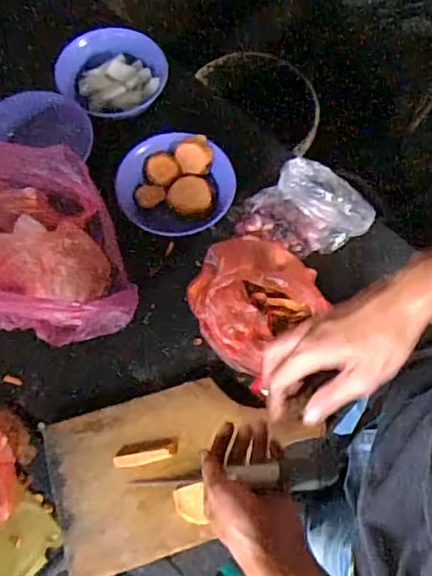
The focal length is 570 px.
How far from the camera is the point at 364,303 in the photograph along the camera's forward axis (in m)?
0.427

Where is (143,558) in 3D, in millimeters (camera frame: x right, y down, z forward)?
(-71, 277, 613)

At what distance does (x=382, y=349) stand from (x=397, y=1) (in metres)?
1.006

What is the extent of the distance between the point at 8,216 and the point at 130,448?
28.1cm

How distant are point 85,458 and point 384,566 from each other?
369 mm

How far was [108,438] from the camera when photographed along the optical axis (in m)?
0.658

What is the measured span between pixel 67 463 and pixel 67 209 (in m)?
0.285

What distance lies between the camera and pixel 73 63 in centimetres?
79.3

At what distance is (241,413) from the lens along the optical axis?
2.124 ft

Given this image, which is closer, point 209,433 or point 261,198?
point 209,433

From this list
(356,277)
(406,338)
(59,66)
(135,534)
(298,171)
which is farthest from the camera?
(356,277)

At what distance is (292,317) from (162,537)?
0.893 feet

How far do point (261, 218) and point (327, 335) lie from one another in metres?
0.313

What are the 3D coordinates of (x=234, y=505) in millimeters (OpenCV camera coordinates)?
(17, 180, 481)

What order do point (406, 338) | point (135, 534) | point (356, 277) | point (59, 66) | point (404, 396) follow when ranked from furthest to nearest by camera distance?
point (356, 277) > point (59, 66) > point (135, 534) > point (404, 396) > point (406, 338)

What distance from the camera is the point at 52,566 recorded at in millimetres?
658

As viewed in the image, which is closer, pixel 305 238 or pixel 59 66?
pixel 305 238

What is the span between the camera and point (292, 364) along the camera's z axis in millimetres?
453

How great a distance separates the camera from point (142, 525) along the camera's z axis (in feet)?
2.039

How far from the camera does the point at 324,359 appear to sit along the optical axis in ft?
1.445

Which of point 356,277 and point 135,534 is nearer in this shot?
point 135,534

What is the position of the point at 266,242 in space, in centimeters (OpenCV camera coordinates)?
(6.4, -5.6, 69.1)

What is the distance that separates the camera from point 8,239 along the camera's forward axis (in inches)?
23.82
